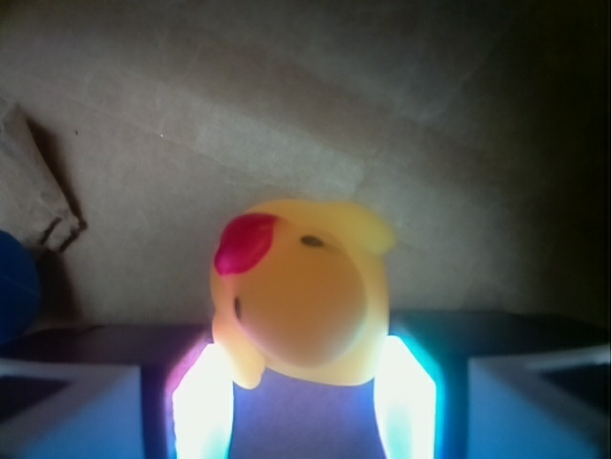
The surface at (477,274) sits 6.6 cm from the camera.
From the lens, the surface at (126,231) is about 6.0 cm away.
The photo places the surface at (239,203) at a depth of 6.2 cm.
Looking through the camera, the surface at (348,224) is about 6.2 cm away.
